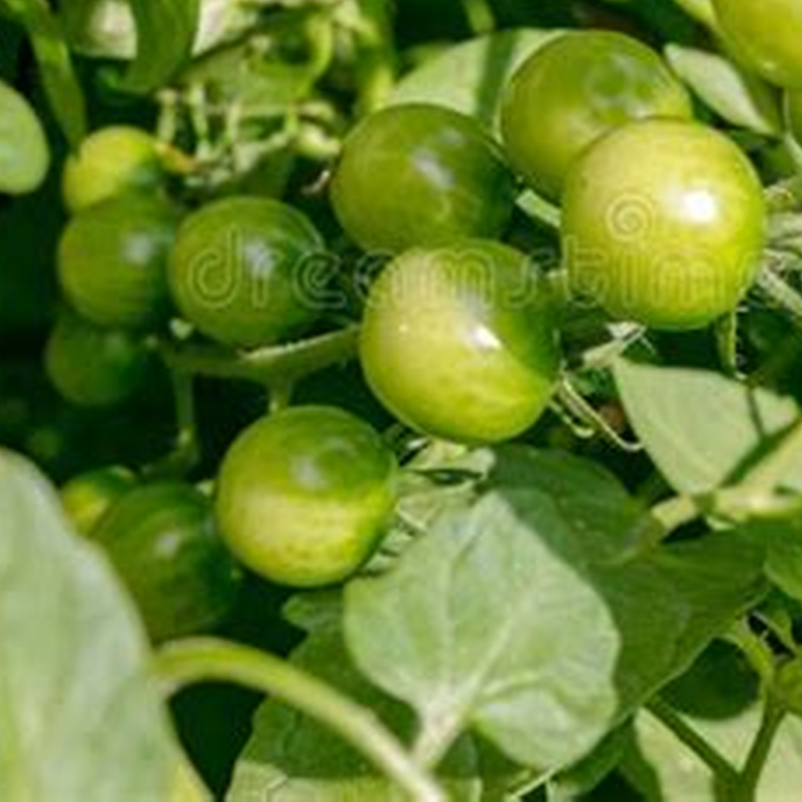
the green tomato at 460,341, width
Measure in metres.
0.024 meters.
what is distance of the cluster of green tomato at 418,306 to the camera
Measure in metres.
0.483 meters.
